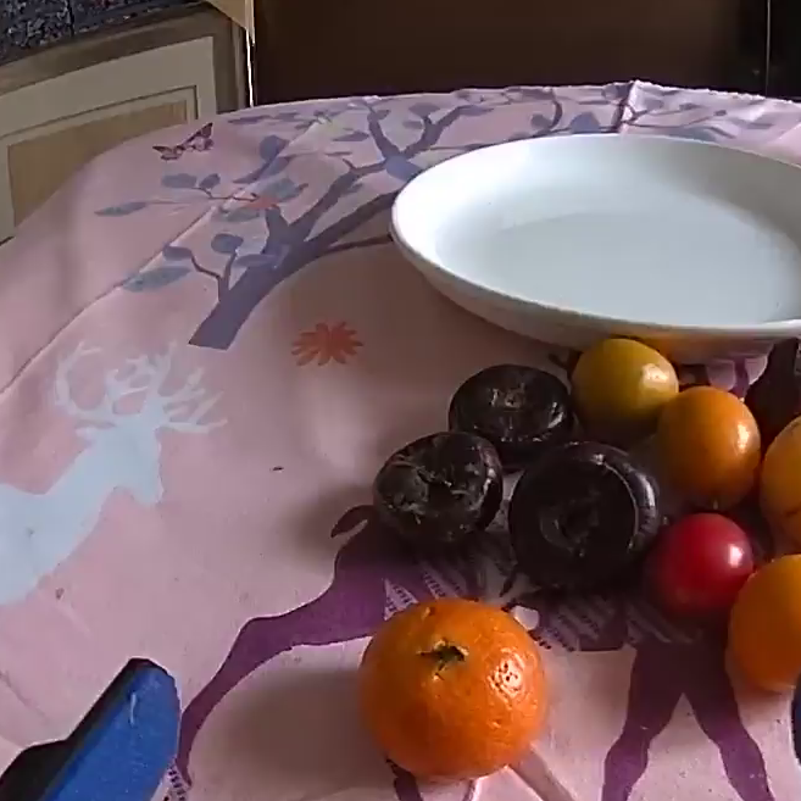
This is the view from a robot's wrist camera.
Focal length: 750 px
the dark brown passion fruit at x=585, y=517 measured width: 1.7 inches
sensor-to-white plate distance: 14.7 inches
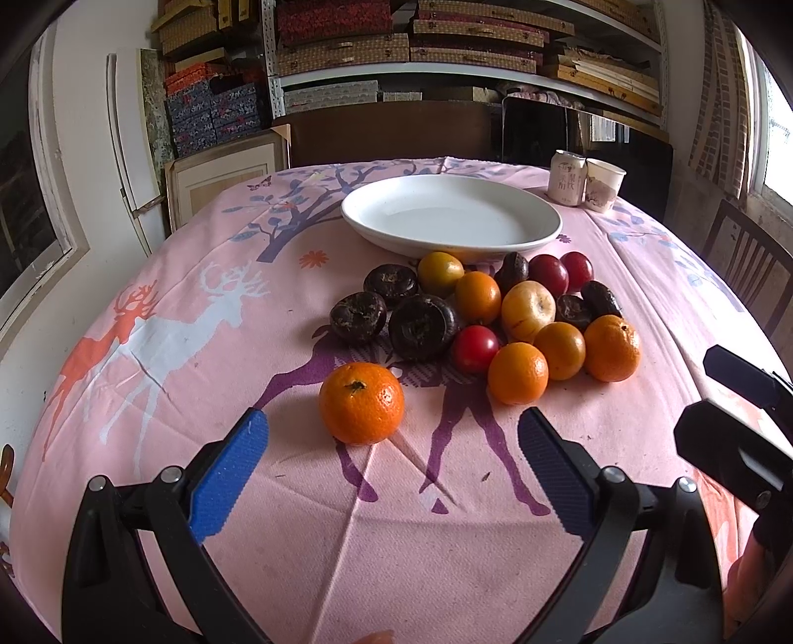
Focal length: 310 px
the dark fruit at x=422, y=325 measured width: 1.6 inches
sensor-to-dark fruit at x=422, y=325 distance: 7.6 inches
